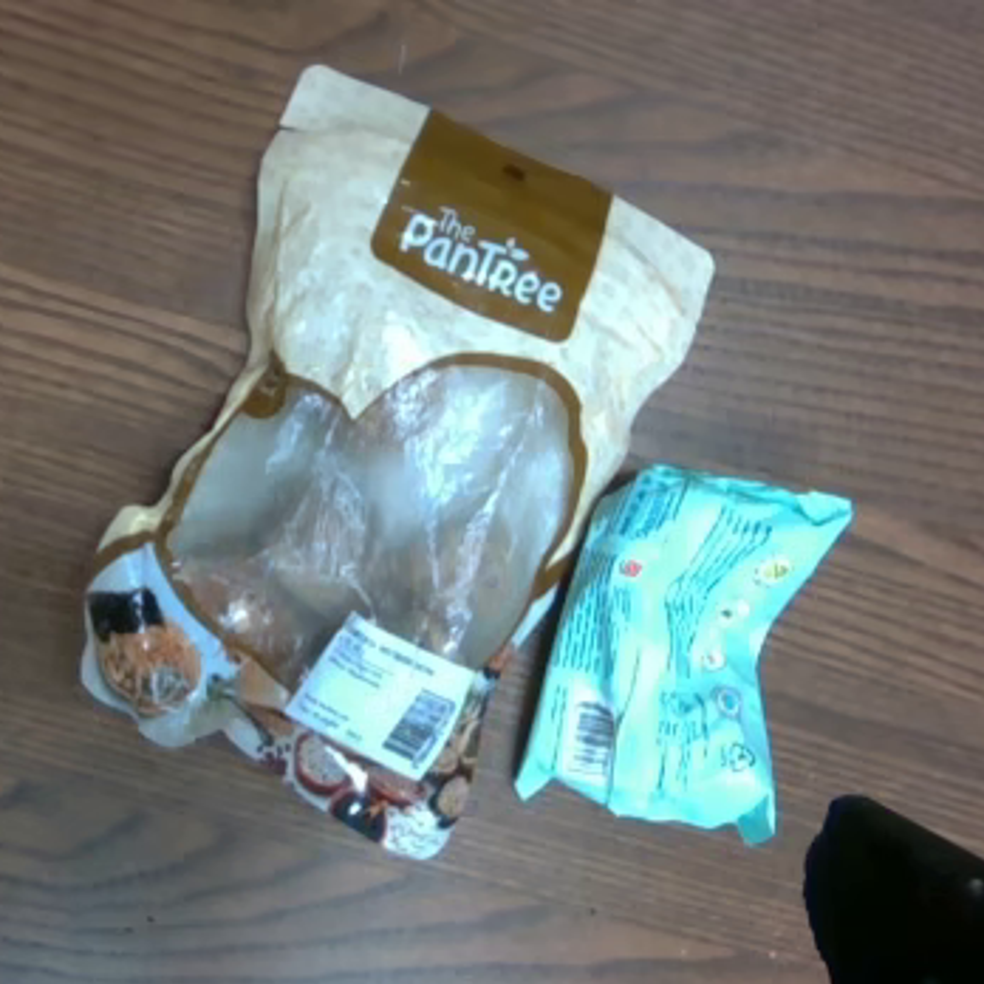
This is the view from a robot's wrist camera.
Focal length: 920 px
Would a ruler show the beige snack pouch as wider than 30 centimetres? Answer: no
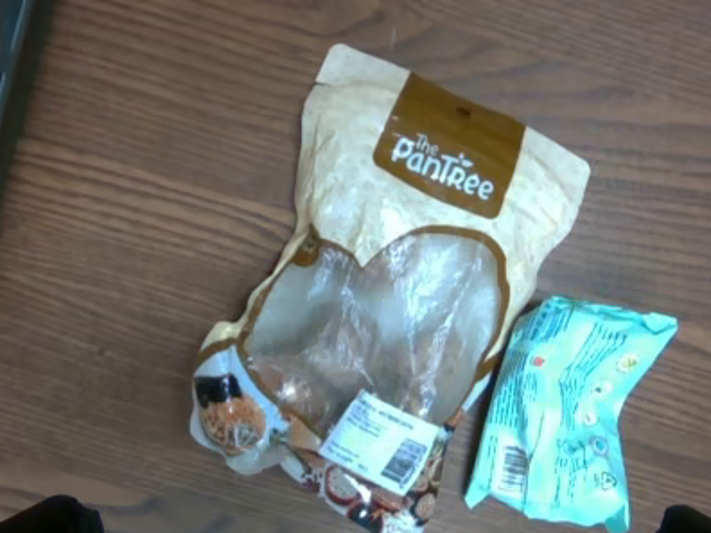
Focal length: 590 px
Would a ruler show the beige Pantree snack bag as wider than 7.1 centimetres? Answer: yes
